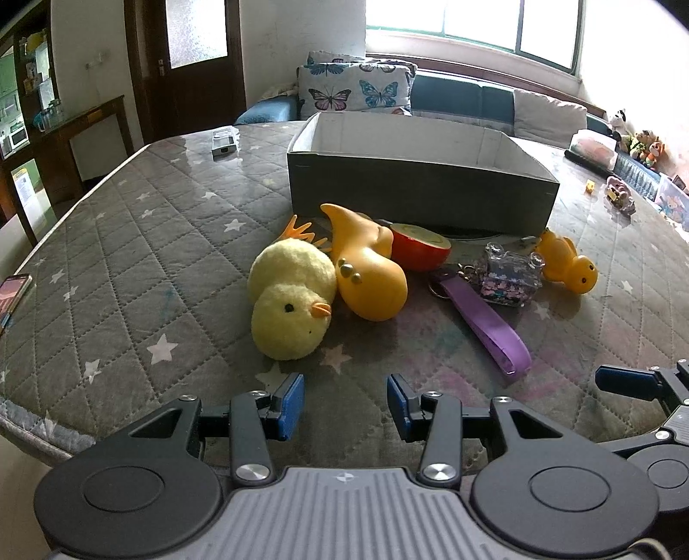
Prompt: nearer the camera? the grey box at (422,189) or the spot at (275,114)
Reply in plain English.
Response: The grey box at (422,189) is the nearer one.

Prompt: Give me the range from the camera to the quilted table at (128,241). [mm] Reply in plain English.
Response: Roughly 291 mm from the viewpoint.

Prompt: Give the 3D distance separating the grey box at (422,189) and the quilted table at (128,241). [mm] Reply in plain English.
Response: I'd say 314 mm.

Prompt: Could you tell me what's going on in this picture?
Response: A robot gripper faces a quilted, star-patterned surface holding a plush chick, yellow toys, a keychain with a purple strap and an open box, with a sofa and window behind.

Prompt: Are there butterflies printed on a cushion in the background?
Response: Yes, there are.

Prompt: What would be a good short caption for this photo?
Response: Toys and an open box wait in front of a robot gripper.

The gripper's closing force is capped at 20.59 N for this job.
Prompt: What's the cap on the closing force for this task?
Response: 20.59 N

